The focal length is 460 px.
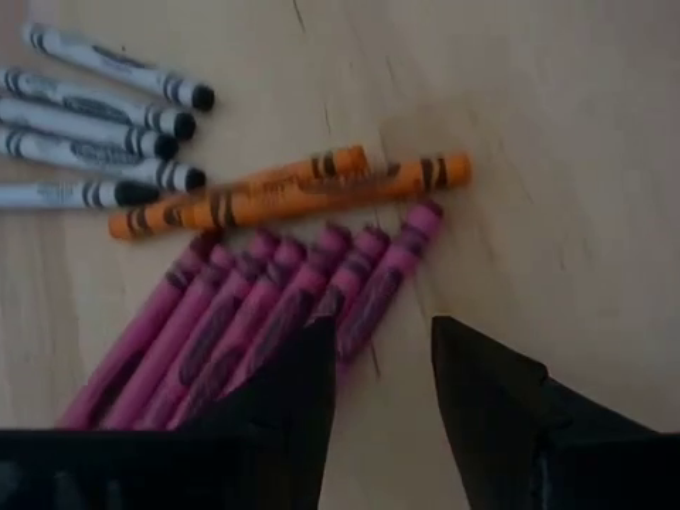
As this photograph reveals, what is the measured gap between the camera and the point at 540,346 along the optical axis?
0.391 ft

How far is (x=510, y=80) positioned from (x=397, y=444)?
0.109 m

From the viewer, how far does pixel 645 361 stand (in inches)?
4.46

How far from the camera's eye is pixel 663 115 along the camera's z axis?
12.3cm

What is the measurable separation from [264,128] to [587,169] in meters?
0.097

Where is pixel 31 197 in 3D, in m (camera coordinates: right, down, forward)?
(-0.102, -0.019, 0.154)

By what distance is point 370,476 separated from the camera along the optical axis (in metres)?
0.122

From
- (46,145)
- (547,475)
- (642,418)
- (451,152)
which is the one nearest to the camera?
(547,475)

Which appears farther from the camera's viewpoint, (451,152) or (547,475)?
(451,152)

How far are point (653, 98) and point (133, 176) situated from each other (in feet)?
0.511

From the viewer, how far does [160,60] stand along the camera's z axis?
162 millimetres

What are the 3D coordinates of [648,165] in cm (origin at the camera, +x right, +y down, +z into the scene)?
(8.4, -2.4, 12.2)

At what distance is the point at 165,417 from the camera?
0.426 ft

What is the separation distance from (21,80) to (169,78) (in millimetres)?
58

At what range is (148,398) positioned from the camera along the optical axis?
5.26 inches

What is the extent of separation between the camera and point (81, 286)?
152 millimetres

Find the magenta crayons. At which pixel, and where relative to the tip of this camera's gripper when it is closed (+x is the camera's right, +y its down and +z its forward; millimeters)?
[255,306], offset (-37, -5, 21)
